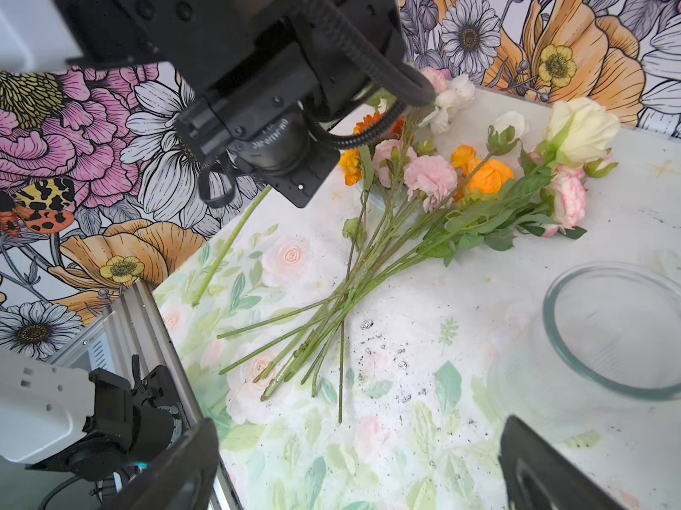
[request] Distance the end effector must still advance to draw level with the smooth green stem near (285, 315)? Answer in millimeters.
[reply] 293 millimetres
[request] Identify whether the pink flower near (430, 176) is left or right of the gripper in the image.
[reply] Right
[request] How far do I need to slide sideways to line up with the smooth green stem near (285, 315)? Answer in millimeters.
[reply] 105 millimetres left
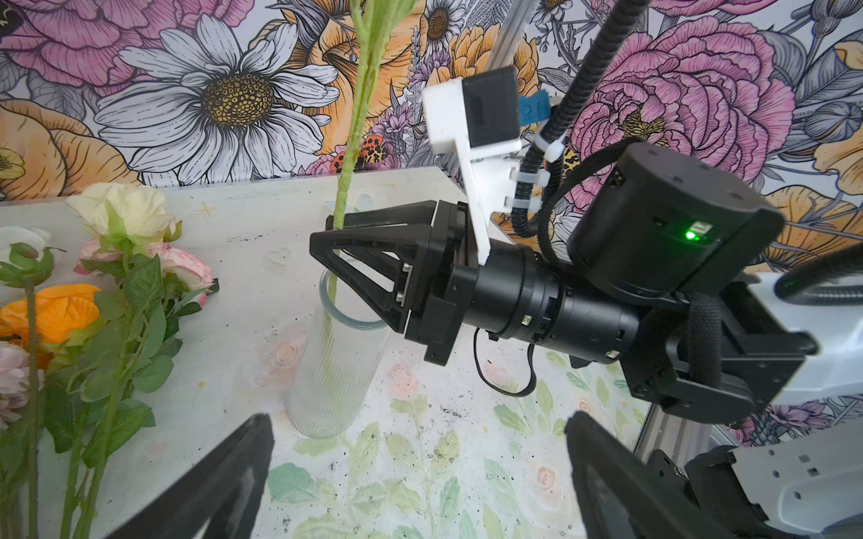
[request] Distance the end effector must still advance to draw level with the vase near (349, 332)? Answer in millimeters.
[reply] 112 millimetres
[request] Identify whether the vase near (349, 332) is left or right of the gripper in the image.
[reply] Left
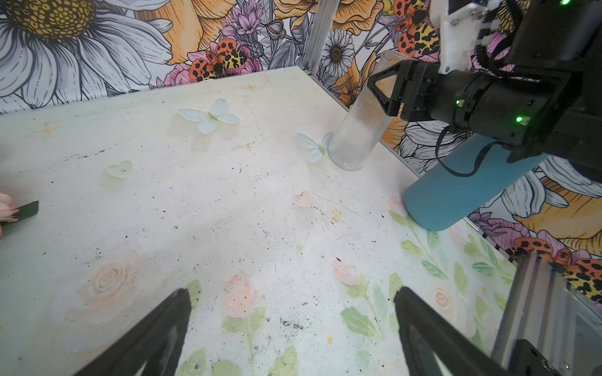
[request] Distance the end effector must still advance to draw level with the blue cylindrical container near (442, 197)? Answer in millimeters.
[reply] 250 millimetres
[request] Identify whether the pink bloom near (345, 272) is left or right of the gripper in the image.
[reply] Right
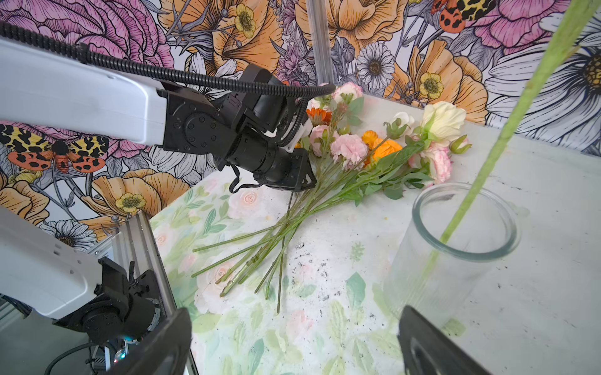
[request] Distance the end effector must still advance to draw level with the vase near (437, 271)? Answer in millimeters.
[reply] 64 millimetres
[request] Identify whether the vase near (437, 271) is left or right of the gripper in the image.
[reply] Right
